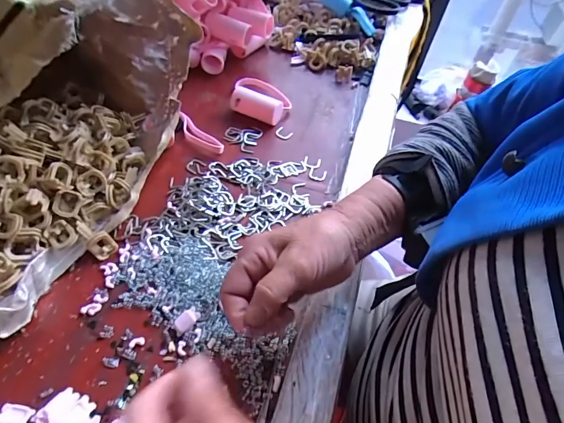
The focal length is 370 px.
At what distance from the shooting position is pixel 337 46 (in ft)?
1.849

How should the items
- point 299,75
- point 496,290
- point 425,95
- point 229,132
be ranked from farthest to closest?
point 425,95, point 299,75, point 229,132, point 496,290

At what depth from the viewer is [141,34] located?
0.413 metres

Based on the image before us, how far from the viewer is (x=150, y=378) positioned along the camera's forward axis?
294mm

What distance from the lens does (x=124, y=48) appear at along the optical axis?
41.6 cm

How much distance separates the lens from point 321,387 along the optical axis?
0.286m

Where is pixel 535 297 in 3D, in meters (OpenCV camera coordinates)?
(0.105, 0.036, 0.154)

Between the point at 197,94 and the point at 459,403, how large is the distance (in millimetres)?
455

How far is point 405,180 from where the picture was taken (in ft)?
0.955

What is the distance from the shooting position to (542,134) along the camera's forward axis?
0.202 meters

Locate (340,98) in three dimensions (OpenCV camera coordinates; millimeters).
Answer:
(83, -160, 526)

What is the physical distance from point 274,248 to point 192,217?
15.2 cm

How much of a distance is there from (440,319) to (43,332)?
30.5cm

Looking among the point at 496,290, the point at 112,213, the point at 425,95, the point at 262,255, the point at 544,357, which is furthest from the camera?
the point at 425,95

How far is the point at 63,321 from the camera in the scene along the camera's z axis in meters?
0.316

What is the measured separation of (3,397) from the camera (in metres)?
0.278

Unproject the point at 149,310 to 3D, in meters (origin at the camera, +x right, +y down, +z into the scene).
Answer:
(-0.116, 0.086, 0.328)

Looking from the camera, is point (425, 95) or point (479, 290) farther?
point (425, 95)

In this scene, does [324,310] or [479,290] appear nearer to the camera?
[479,290]

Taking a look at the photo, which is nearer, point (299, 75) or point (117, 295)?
point (117, 295)

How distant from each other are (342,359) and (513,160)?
0.629 ft

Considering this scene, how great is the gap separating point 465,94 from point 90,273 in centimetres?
122.6

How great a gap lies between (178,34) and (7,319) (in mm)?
324
